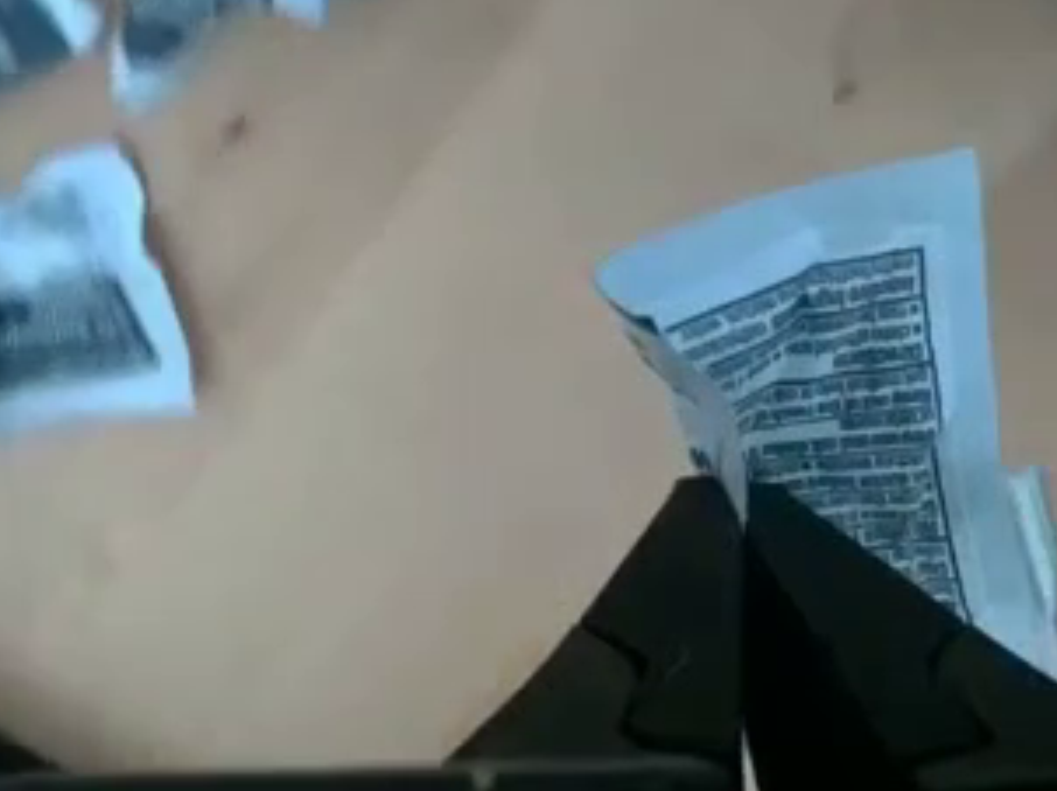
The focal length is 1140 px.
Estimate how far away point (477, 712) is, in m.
0.26
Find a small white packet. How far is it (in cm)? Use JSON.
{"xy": [75, 327], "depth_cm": 22.0}
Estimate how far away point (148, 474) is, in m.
0.23
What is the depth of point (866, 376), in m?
0.10
